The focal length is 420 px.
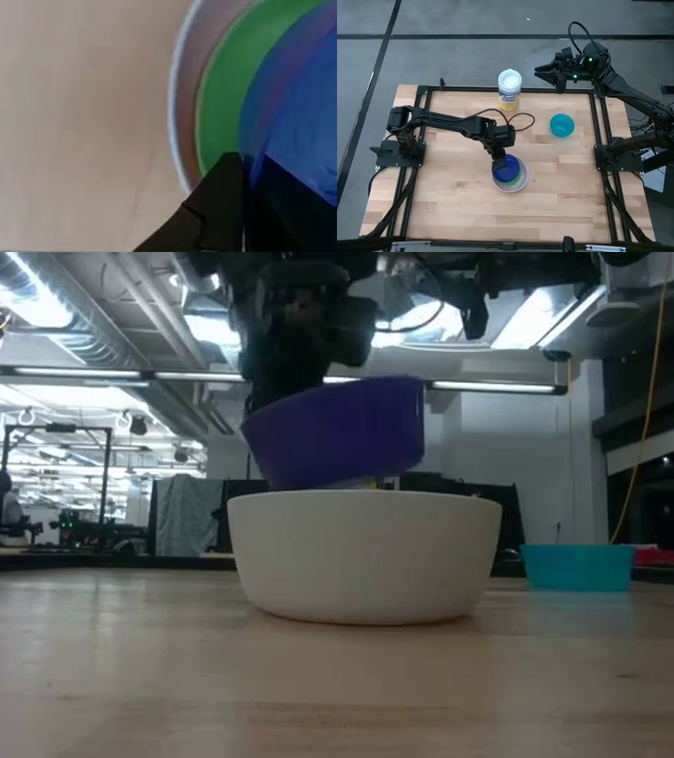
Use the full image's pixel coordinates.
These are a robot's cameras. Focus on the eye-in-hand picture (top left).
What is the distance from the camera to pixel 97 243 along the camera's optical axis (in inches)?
8.33

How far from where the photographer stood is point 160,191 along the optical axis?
0.21 meters

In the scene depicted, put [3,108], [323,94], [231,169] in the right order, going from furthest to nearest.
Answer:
[3,108], [323,94], [231,169]

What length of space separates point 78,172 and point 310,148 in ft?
0.38

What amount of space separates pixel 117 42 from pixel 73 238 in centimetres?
9.6

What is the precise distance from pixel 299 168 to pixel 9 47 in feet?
0.46

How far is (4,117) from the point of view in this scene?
0.20 meters

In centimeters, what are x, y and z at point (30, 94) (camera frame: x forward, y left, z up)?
(19.9, 6.3, 1.5)

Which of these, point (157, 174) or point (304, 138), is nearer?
point (304, 138)

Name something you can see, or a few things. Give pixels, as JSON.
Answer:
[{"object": "green bowl", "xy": [231, 87]}]

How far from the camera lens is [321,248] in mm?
60

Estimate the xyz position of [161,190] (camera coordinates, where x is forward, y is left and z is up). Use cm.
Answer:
(21.4, 0.3, -3.2)

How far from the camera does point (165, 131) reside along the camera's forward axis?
0.21 metres

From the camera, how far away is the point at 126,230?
8.39 inches

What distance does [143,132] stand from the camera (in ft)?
0.69

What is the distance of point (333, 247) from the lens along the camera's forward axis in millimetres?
60

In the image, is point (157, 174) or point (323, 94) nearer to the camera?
point (323, 94)

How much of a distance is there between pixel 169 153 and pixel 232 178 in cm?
12.6
